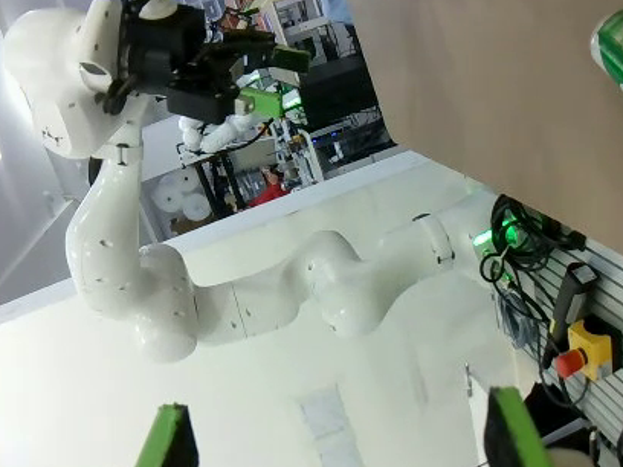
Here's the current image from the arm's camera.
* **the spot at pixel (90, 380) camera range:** 2.04 m
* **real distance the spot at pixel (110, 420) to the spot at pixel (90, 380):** 0.21 m
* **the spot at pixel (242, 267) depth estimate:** 1.97 m
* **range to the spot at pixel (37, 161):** 3.51 m
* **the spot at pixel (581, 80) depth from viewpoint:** 0.46 m
